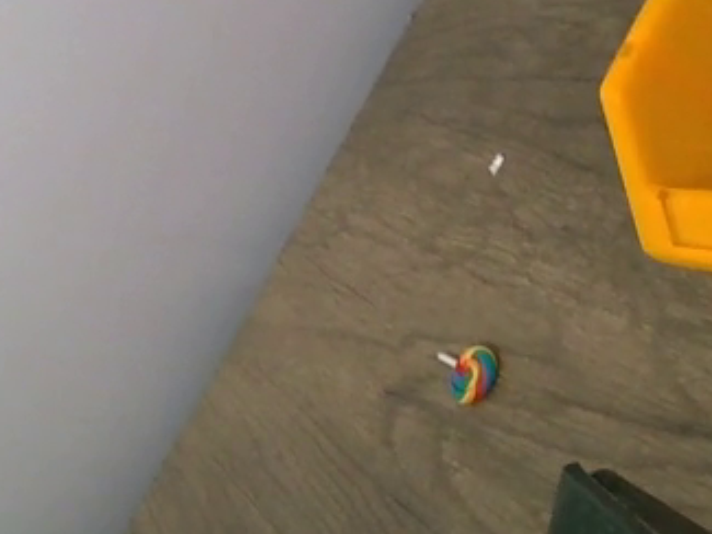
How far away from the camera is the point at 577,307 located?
38.5 cm

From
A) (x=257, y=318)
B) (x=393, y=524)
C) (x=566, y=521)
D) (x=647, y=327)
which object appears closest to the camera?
(x=566, y=521)

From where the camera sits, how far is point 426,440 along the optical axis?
422mm

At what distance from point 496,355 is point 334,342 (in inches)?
5.48

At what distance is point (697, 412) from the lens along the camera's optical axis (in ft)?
1.05

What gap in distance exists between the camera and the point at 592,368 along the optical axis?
0.36 meters

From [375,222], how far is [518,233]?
134 mm

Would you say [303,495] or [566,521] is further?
[303,495]

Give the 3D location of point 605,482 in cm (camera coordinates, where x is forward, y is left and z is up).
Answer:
(9.2, -2.5, -2.2)

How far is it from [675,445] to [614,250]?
0.307ft

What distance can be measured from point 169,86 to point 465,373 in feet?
1.17

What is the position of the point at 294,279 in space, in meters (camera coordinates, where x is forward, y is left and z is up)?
(0.603, 0.044, -0.008)

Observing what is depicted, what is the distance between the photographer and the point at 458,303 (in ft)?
1.48

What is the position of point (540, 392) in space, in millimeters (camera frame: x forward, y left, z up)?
(379, -76, -53)

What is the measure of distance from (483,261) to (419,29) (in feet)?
0.81

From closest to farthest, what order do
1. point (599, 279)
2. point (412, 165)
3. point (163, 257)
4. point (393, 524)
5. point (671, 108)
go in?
point (671, 108) → point (599, 279) → point (393, 524) → point (412, 165) → point (163, 257)

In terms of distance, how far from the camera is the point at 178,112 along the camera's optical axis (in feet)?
2.13

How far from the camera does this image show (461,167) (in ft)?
1.65

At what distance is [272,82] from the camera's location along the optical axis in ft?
2.23

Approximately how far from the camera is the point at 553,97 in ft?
1.52

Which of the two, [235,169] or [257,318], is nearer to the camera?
[257,318]

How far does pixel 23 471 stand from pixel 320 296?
0.30 meters

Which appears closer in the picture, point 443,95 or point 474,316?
point 474,316
